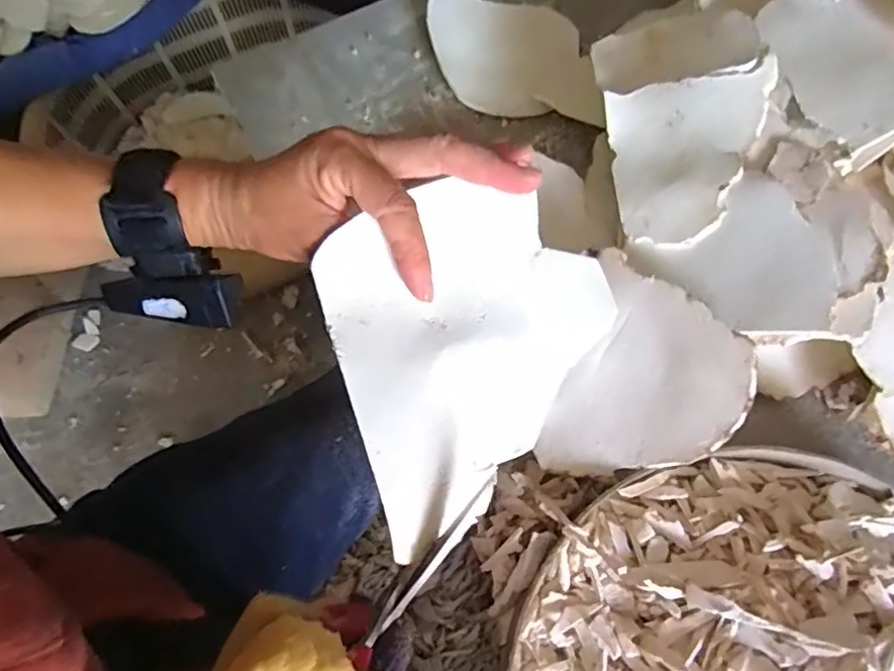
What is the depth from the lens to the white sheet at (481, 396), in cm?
28.6
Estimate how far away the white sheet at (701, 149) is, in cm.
40.4
